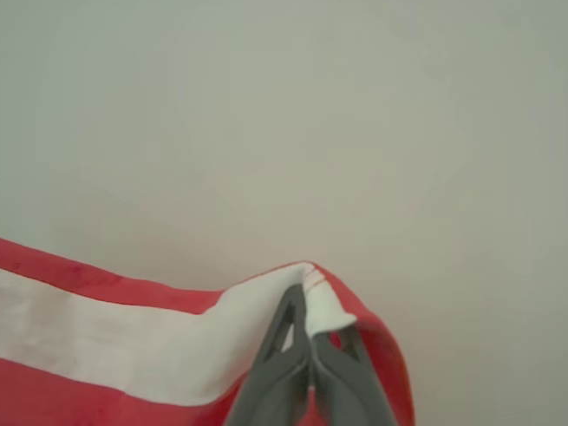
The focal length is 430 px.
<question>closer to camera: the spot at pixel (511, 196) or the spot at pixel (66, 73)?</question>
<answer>The spot at pixel (511, 196).</answer>
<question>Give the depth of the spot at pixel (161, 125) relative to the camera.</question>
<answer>~278 millimeters.</answer>
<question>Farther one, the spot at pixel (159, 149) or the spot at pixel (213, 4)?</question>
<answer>The spot at pixel (159, 149).</answer>
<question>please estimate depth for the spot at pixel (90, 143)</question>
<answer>~306 millimeters.</answer>
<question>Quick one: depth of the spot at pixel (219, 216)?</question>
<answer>~279 millimeters.</answer>
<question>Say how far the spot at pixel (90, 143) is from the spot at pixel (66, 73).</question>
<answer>~43 millimeters.</answer>
